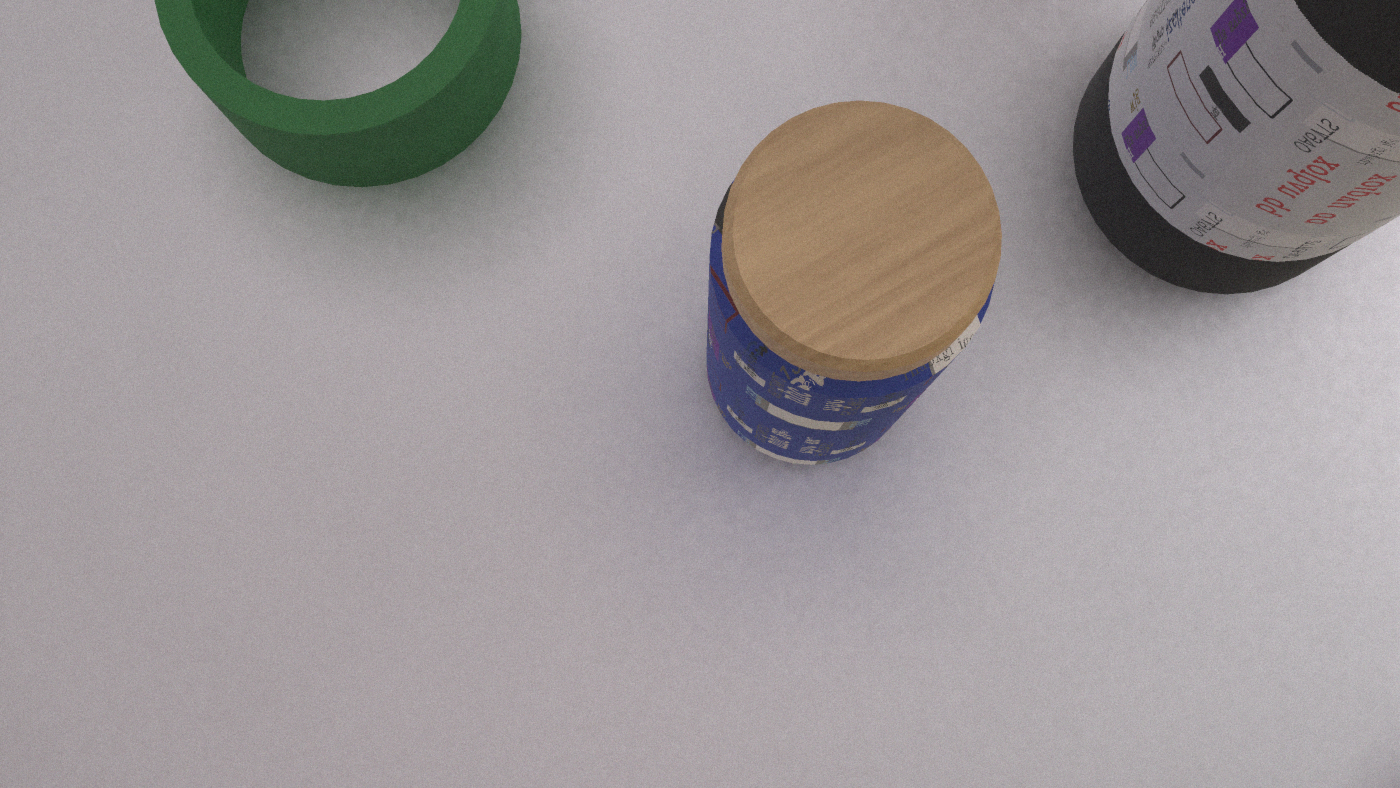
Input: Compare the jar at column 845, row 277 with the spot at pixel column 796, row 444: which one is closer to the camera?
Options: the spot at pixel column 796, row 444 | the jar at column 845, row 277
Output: the jar at column 845, row 277
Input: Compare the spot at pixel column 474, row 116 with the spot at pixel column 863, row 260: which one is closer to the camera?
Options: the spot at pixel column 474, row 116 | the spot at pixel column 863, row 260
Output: the spot at pixel column 863, row 260
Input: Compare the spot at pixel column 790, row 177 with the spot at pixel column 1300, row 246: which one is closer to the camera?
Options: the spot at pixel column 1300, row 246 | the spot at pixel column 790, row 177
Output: the spot at pixel column 790, row 177
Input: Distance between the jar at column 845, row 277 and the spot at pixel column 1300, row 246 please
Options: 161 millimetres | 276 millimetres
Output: 161 millimetres
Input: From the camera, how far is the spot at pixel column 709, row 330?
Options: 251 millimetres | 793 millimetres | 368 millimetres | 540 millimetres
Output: 368 millimetres
